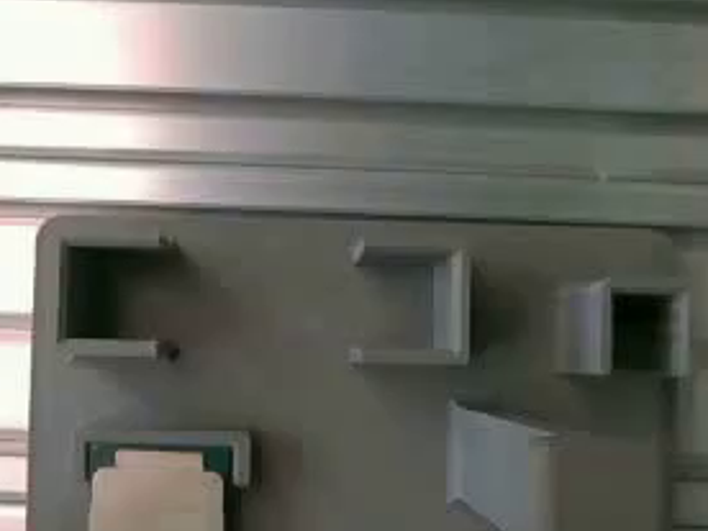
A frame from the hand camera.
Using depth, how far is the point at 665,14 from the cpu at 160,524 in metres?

around 0.248 metres

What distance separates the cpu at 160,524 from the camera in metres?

around 0.320 metres

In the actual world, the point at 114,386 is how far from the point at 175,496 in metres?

around 0.044 metres

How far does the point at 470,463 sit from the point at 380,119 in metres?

around 0.122 metres

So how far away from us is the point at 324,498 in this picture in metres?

around 0.339 metres

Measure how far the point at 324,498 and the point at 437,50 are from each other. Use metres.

around 0.159 metres

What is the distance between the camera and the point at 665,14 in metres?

around 0.372 metres

